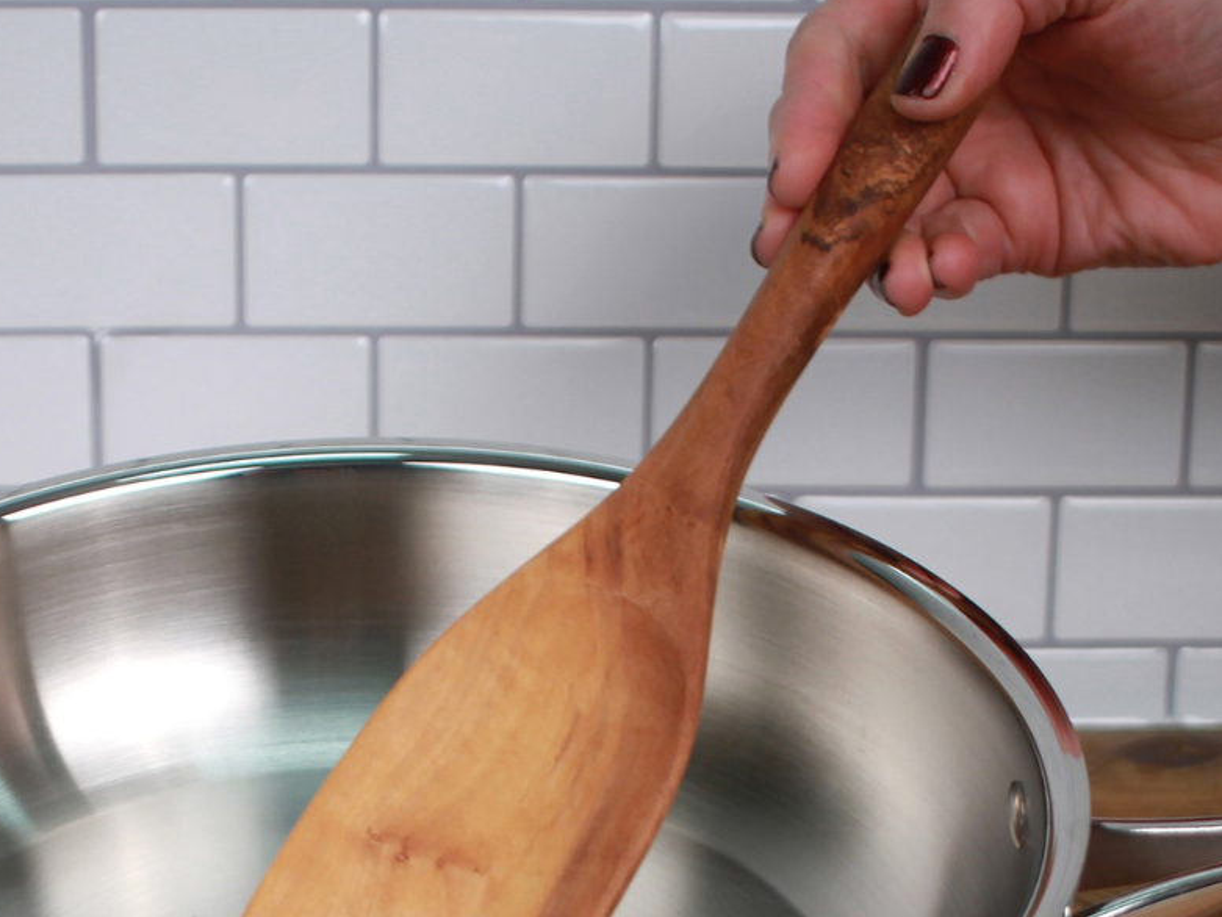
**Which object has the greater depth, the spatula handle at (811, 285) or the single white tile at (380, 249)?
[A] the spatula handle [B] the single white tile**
[B] the single white tile

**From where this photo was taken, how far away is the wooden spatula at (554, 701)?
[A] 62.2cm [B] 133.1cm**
[A] 62.2cm

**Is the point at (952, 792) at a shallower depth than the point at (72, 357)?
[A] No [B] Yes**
[B] Yes

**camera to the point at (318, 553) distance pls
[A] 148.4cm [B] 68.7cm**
[B] 68.7cm

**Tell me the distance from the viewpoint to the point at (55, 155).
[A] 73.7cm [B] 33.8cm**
[A] 73.7cm

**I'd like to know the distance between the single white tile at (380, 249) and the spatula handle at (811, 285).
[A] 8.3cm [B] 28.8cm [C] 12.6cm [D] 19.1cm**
[D] 19.1cm

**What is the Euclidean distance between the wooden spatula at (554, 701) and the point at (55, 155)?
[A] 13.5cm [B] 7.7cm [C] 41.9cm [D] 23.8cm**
[D] 23.8cm

